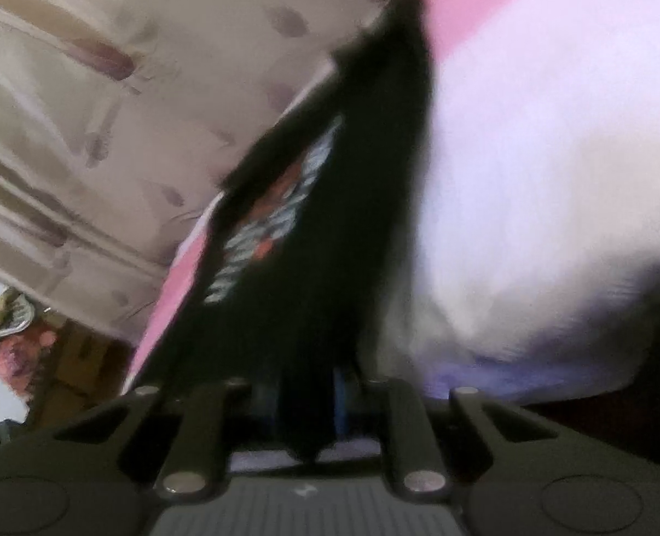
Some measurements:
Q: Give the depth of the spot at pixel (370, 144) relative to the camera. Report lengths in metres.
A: 0.271m.
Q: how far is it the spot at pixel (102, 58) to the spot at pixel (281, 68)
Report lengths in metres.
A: 0.337m.
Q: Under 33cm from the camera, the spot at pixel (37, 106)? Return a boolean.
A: False
